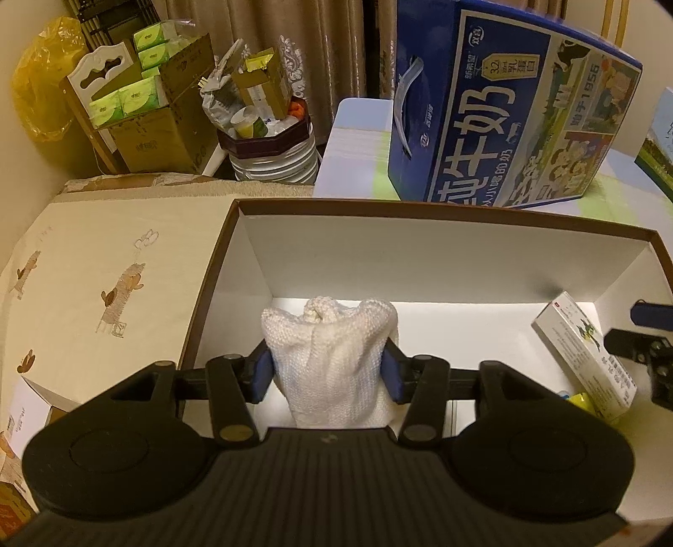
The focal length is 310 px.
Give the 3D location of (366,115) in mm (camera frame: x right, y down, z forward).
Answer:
(58, -235, 448)

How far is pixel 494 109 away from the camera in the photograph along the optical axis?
0.666 feet

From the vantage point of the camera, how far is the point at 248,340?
206 millimetres

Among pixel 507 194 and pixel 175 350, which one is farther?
pixel 175 350

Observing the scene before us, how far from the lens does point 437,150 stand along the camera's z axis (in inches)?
9.22

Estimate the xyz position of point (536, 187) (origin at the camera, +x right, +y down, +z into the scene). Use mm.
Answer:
(238, -90, 295)

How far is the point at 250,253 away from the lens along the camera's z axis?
8.27 inches

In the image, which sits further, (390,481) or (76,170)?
(76,170)

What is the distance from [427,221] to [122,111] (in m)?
0.896

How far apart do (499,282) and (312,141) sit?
0.887 meters

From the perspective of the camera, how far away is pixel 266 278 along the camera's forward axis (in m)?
0.244

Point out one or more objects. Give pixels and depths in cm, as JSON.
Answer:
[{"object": "big blue milk case", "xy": [505, 126], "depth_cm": 21.8}, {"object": "full bin", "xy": [269, 139], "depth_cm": 85.0}, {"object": "white knitted cloth", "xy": [328, 357], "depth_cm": 12.0}]

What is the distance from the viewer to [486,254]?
0.200m

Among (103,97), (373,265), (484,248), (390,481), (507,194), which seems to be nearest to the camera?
(390,481)

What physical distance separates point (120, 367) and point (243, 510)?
661 mm

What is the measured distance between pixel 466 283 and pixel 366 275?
0.082m

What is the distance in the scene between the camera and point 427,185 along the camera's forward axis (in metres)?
0.266

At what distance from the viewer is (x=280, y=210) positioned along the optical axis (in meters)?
0.187
